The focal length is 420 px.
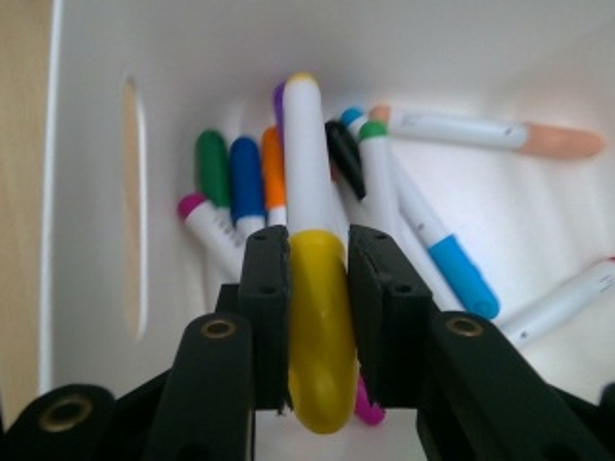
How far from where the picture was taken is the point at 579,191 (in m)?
0.255

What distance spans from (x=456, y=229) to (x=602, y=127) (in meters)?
0.100

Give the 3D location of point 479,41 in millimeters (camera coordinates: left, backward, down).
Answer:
(-83, -207, -92)

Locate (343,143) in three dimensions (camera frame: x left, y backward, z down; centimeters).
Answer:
(-1.9, -22.6, -4.7)

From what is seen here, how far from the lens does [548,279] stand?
243 mm

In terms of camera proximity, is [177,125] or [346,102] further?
[346,102]

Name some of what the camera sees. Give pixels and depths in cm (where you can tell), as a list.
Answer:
- bin [87, 116]: 9.5 cm
- yellow marker [312, 317]

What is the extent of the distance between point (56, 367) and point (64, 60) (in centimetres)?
6.3

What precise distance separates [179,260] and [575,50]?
0.729ft

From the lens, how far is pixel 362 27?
187 mm

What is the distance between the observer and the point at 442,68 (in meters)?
0.223

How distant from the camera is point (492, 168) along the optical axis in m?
0.255

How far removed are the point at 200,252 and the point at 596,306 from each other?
219mm

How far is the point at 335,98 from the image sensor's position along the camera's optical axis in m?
0.235

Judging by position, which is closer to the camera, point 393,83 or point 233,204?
point 233,204

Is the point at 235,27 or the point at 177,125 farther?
the point at 177,125

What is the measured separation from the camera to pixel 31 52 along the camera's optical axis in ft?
0.783

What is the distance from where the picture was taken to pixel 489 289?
0.710 feet
